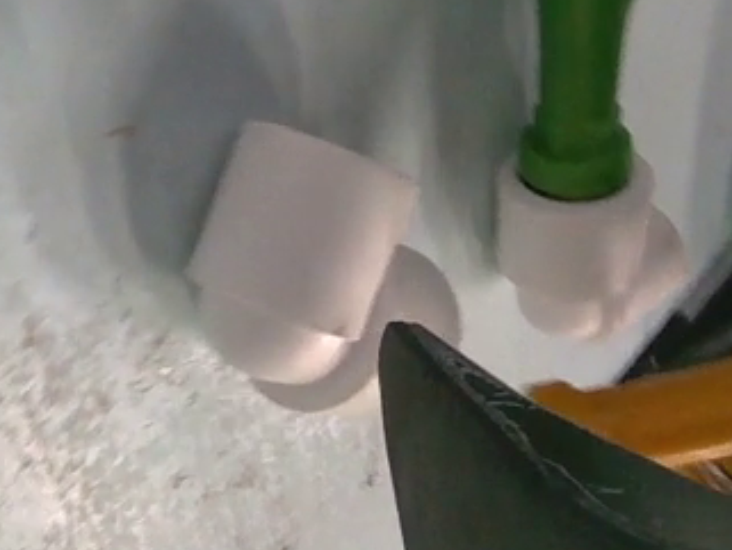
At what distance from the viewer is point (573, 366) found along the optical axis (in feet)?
1.252

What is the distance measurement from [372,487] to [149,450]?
0.103 metres

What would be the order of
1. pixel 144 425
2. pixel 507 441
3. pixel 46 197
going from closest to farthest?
pixel 507 441
pixel 46 197
pixel 144 425

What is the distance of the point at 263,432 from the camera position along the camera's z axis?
22.9 centimetres

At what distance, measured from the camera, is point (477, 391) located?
0.118 m

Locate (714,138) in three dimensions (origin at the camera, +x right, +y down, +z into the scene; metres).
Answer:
(0.132, -0.054, 0.411)

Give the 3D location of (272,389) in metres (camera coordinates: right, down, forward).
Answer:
(-0.019, 0.022, 0.194)

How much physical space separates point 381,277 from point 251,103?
4.0 cm

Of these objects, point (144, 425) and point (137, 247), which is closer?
point (137, 247)

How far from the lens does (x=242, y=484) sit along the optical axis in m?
0.232

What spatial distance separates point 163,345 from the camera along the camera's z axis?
18.8 cm

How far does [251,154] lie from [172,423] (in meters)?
0.061

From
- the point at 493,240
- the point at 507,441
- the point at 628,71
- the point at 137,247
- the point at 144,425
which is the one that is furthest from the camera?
the point at 628,71

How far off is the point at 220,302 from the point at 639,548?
0.112 m

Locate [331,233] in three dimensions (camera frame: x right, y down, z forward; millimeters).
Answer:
(-6, -7, 168)

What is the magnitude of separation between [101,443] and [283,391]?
37 millimetres

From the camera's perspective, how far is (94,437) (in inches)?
7.16

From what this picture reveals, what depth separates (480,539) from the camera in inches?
4.13

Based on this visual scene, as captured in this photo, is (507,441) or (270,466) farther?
(270,466)

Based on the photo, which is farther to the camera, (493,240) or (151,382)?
(493,240)

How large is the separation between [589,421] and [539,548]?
0.132m

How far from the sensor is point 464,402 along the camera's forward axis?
4.45 inches

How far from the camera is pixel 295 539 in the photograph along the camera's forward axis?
262 millimetres
